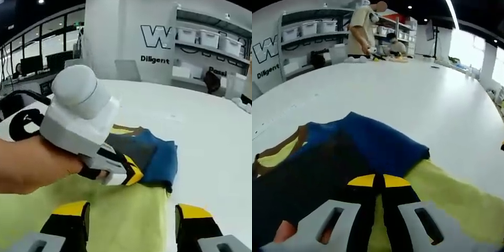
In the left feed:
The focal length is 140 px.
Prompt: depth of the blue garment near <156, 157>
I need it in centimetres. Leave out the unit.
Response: 26.3

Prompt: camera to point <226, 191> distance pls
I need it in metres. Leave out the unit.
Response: 0.197

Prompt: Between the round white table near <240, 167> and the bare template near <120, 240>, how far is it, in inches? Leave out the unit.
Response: 12.4

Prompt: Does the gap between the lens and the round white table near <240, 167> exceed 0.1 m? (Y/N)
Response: Y

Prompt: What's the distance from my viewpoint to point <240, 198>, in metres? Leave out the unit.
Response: 0.175

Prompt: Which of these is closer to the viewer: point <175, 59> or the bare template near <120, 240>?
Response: bare template near <120, 240>

